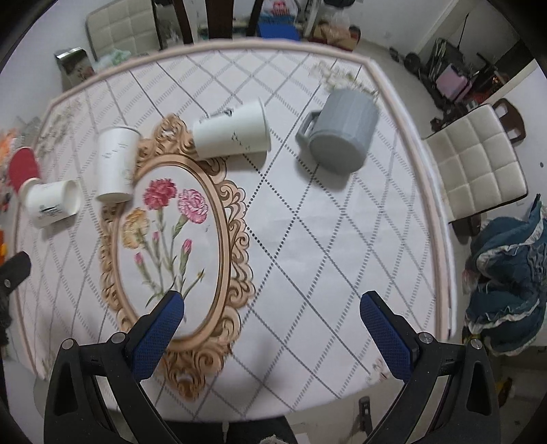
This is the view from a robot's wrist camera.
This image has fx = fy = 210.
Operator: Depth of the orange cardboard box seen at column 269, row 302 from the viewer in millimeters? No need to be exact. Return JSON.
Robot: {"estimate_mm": null}
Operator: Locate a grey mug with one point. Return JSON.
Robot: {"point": [342, 133]}
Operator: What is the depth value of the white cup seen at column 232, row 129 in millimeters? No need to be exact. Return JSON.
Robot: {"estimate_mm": 214}
